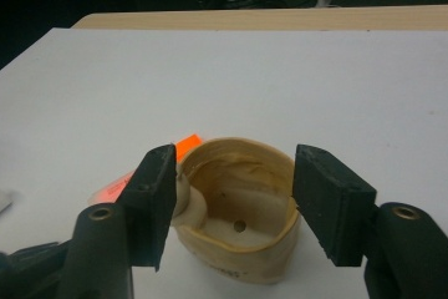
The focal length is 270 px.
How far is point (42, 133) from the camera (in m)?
0.349
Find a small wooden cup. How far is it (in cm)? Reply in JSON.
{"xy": [240, 207], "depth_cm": 21.6}
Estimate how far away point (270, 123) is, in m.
0.264
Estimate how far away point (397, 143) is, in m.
0.217
